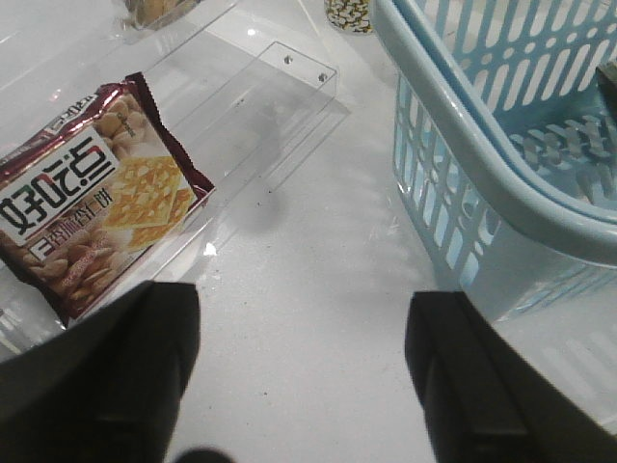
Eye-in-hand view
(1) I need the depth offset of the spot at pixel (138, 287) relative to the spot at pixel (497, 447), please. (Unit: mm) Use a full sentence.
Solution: Subtracting the depth of the spot at pixel (497, 447) from that of the spot at pixel (138, 287) gives 35 mm.
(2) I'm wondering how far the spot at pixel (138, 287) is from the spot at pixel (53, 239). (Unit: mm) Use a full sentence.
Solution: Going straight from the spot at pixel (53, 239) to the spot at pixel (138, 287) covers 231 mm.
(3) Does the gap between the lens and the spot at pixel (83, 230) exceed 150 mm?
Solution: yes
